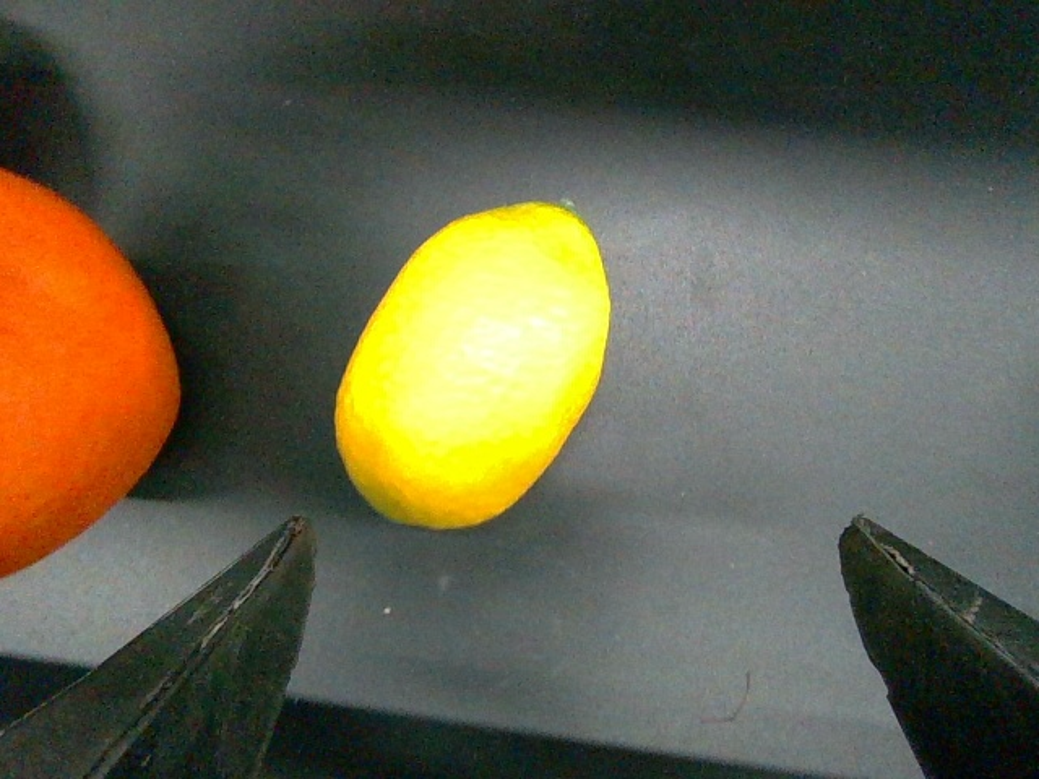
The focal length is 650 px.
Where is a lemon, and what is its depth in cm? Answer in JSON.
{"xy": [474, 365], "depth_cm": 13.0}
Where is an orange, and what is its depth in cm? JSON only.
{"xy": [73, 382], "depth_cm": 13.3}
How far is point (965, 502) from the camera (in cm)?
17.4
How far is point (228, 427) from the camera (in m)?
0.185
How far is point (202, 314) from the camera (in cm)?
18.7
